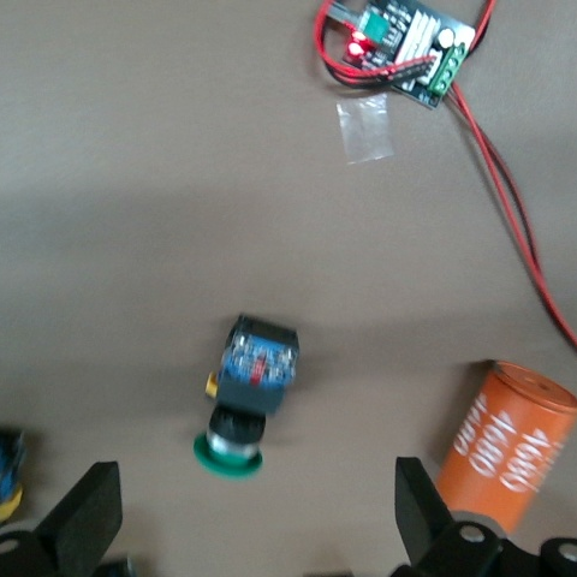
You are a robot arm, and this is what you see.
### What is the current distance between the fingertips and the orange cylinder (millimeters)? Tell me briefly.
My estimate: 140 millimetres.

